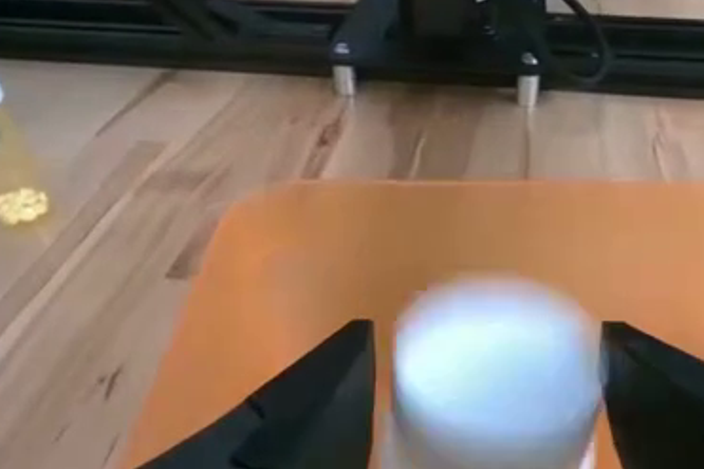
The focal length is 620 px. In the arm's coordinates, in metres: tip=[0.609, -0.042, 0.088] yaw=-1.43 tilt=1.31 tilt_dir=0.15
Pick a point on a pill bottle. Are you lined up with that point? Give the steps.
Pill bottle: at (488, 393)
Spot straight below the gripper: (496, 342)
Offset right in the image ≈ -0.003 m
Offset up in the image ≈ -0.014 m
Image right, in the arm's axes = (cos(yaw), sin(yaw)) = (cos(-1.43), sin(-1.43)) = (0.140, -0.990)
Image up, in the arm's axes = (-sin(yaw), cos(yaw)) = (0.990, 0.140)
Move = offset right × image right + offset up × image up = -0.003 × (0.140, -0.990) + (-0.014) × (0.990, 0.140) = (-0.014, 0.001) m
Goal = tip + move = (0.609, -0.042) + (-0.014, 0.001) = (0.595, -0.041) m
Distance to move = √((-0.014)² + 0.001²) = 0.014 m
Lined up (within 0.02 m)? 0.014 < 0.02, so yes
